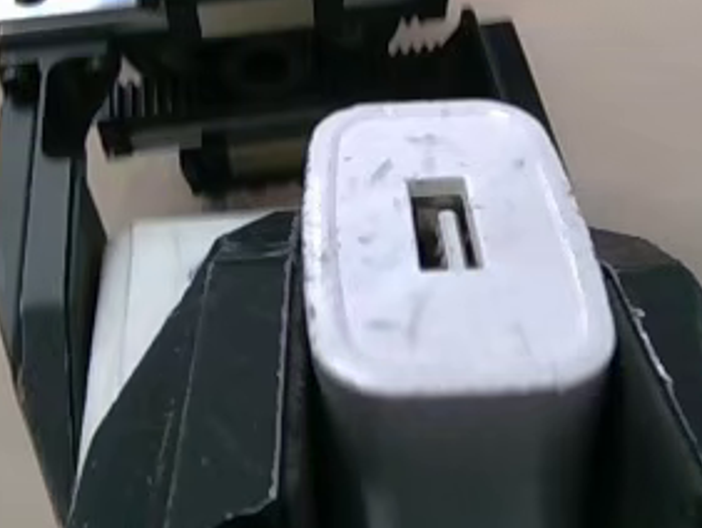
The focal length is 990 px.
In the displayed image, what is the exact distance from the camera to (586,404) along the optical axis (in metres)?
0.071

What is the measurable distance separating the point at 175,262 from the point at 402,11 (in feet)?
0.183

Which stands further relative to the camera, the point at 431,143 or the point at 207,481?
the point at 431,143

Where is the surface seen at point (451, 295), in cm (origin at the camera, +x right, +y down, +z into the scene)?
(0.7, 0.2, 7.3)

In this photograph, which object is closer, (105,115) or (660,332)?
(660,332)

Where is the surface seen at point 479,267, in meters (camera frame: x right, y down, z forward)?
(0.010, 0.000, 0.076)

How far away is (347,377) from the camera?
68mm

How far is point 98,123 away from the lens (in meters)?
0.169

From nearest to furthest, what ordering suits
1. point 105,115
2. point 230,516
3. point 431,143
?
point 230,516 < point 431,143 < point 105,115

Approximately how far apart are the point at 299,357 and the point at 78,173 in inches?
3.35

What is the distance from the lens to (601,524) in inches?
3.00

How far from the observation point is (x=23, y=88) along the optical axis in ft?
0.502

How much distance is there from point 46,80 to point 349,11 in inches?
1.93

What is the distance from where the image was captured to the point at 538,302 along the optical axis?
0.073m

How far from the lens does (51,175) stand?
143mm

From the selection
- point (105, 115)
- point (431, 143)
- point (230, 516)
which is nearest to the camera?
point (230, 516)

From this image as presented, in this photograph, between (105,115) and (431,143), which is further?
(105,115)

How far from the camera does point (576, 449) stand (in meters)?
0.073

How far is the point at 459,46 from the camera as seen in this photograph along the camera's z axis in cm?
17.4

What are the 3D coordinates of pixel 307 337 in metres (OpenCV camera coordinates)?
(-0.003, 0.005, 0.073)
